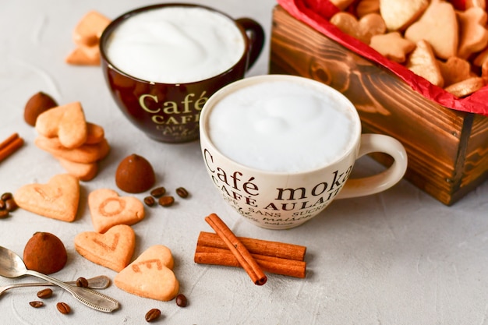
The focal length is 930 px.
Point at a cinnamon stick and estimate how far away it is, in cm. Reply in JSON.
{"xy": [260, 259], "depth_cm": 62.9}
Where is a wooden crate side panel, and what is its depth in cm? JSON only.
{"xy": [374, 100], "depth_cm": 68.3}
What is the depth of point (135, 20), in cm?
71.3
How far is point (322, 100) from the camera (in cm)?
63.3
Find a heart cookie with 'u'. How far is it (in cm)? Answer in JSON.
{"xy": [51, 197], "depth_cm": 66.5}
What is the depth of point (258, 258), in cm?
63.1
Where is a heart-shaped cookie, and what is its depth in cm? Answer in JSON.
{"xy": [74, 153], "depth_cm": 69.1}
